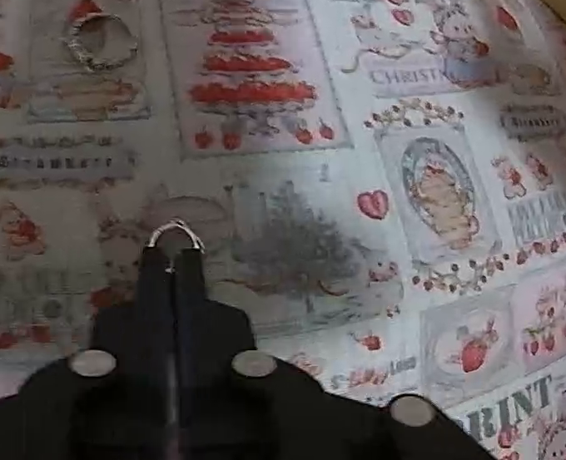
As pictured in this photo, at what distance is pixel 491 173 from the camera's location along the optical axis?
0.562 ft

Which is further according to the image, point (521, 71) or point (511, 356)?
point (521, 71)

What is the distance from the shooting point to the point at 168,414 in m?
0.073

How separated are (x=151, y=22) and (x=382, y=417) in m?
0.132

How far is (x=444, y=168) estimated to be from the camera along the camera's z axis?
166 mm

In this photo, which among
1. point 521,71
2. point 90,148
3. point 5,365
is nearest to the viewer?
point 5,365

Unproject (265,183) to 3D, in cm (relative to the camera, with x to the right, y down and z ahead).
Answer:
(-0.5, -1.3, 14.6)

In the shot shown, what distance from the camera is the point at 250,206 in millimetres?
142

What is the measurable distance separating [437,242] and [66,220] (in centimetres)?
11.0

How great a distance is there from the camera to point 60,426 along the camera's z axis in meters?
0.063

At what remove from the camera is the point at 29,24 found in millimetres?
133

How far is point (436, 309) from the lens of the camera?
151 millimetres

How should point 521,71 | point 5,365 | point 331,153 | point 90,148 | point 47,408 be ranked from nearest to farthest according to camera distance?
1. point 47,408
2. point 5,365
3. point 90,148
4. point 331,153
5. point 521,71

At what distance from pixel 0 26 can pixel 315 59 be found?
0.337ft

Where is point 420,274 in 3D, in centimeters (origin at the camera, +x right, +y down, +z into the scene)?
(4.2, 1.5, 15.2)

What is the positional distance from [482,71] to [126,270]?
5.89 inches

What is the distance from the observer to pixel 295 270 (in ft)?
0.464

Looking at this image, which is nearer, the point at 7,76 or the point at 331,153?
the point at 7,76

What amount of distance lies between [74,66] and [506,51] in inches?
6.69

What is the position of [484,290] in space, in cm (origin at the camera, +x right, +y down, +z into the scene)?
(6.6, 2.2, 15.8)

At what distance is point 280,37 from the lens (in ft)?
0.530

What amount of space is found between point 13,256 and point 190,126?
6.2 cm

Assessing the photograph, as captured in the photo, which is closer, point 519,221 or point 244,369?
point 244,369
